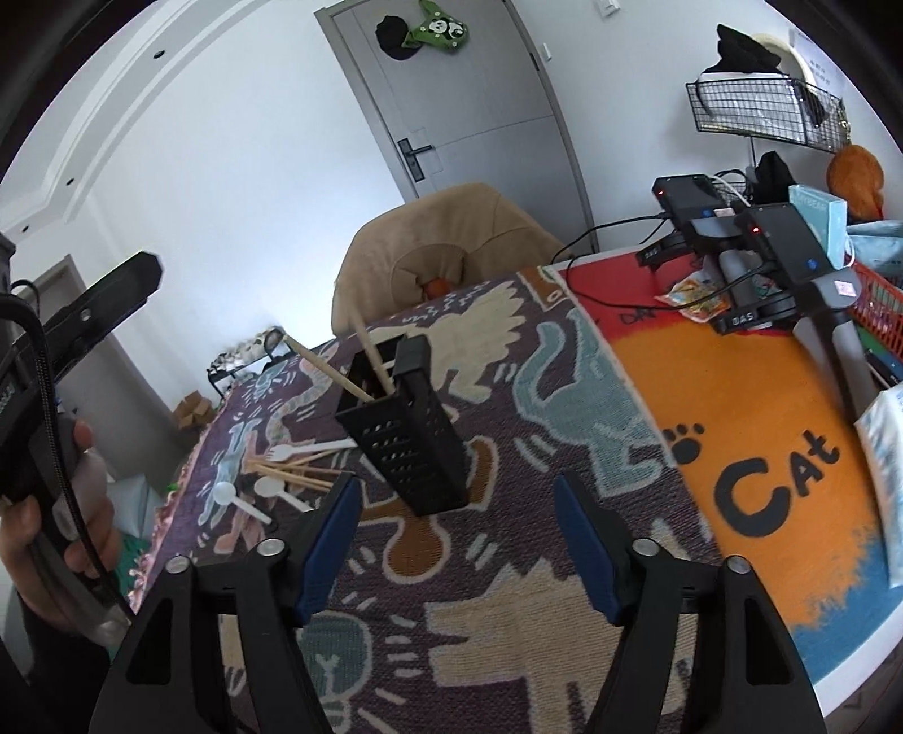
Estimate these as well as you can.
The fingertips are 120 millimetres off the work surface.
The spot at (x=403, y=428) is 93 millimetres above the work surface.
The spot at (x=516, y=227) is 48 millimetres above the work surface.
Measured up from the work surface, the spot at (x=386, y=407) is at 113 millimetres.
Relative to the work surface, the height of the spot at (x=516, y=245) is 20 millimetres.
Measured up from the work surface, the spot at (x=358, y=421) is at 110 millimetres.
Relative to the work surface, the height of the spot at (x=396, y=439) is 86 millimetres.
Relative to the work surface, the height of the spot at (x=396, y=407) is 110 millimetres.
